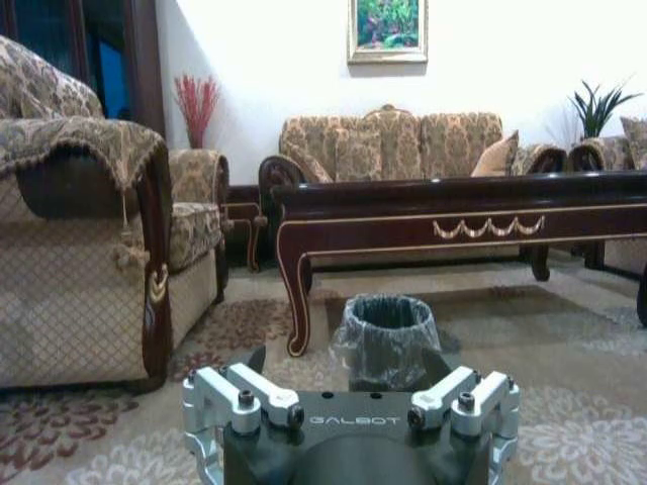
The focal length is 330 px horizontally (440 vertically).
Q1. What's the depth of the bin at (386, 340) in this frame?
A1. 2.4 feet

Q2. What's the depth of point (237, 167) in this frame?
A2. 10.3 feet

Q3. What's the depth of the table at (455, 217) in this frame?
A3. 4.1 feet

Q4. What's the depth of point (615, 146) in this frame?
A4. 6.8 feet

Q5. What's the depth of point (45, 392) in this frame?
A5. 3.6 feet

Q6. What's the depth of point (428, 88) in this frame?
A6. 10.3 feet

